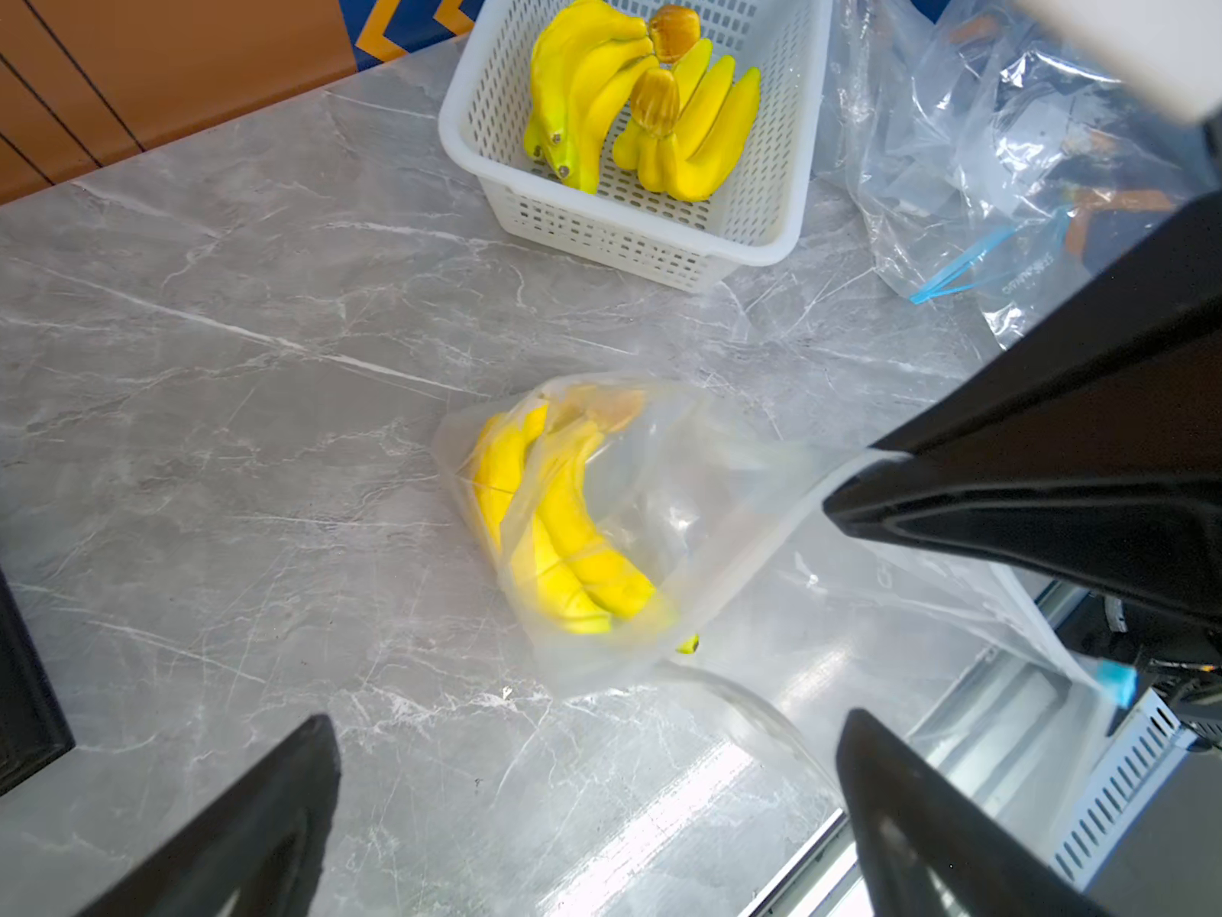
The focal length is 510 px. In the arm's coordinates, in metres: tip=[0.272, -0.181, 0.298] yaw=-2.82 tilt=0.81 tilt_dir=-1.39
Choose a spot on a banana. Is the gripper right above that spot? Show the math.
Banana: pixel (696, 173)
Where the gripper would land: (535, 666)
Gap right in the image ≈ 0.124 m
Gap up in the image ≈ 0.365 m
Image right, in the arm's axes = (cos(yaw), sin(yaw)) = (cos(-2.82), sin(-2.82)) = (-0.949, -0.316)
Image up, in the arm's axes = (-sin(yaw), cos(yaw)) = (0.316, -0.949)
Move = gap right · image right + gap up · image up = 0.124 · (-0.949, -0.316) + 0.365 · (0.316, -0.949) = (-0.002, -0.386) m
New position = tip + move = (0.272, -0.181) + (-0.002, -0.386) = (0.270, -0.567) m
Length of the move = √((-0.002)² + (-0.386)²) = 0.386 m
Lined up (within 0.02 m)? 0.386 ≥ 0.02, so no
